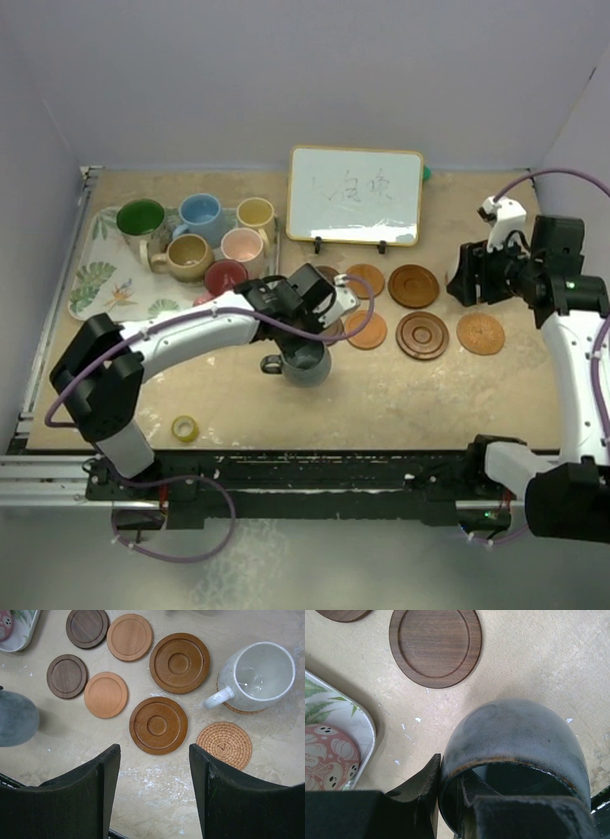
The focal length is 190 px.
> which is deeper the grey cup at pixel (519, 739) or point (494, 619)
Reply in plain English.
That's point (494, 619).
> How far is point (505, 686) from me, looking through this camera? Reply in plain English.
That's 18.8 centimetres.
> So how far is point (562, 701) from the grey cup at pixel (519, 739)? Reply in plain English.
12.6 centimetres
